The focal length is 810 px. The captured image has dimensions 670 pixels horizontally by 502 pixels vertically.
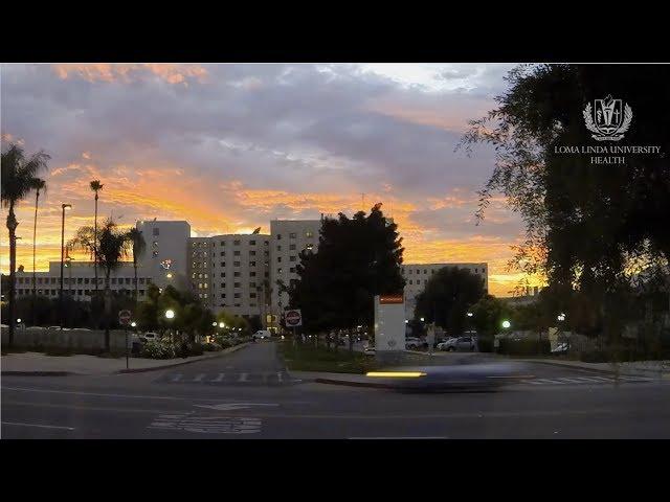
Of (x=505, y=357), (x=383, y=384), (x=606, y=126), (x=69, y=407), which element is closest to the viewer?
(x=606, y=126)

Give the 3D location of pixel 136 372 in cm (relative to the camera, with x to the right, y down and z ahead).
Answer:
(-777, 478, 3164)

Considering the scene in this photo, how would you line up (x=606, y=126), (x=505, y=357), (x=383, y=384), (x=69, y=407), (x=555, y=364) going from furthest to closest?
(x=505, y=357)
(x=555, y=364)
(x=383, y=384)
(x=69, y=407)
(x=606, y=126)

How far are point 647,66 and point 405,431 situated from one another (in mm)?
6574

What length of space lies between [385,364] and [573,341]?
754cm

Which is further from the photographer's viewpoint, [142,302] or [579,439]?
[142,302]

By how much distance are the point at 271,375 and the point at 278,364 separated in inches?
425

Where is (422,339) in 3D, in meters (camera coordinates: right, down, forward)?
(8.35, 8.45, 77.12)

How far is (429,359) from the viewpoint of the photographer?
21297 mm

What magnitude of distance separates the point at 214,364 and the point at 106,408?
82.7ft

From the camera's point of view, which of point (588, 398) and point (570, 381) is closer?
point (588, 398)

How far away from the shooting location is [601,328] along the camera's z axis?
11766mm

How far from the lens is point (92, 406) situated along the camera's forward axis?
16469 millimetres

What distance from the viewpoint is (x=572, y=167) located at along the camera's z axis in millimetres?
11000

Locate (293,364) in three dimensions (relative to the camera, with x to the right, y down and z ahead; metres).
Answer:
(-1.87, 5.14, 36.56)

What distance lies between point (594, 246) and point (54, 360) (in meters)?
30.5

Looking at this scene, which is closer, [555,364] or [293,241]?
[555,364]

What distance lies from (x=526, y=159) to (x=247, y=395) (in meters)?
10.6

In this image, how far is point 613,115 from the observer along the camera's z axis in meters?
10.7

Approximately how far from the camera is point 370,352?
151 feet

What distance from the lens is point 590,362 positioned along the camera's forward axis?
85.5ft

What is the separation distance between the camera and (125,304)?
239 feet

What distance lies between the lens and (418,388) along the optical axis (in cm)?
1989
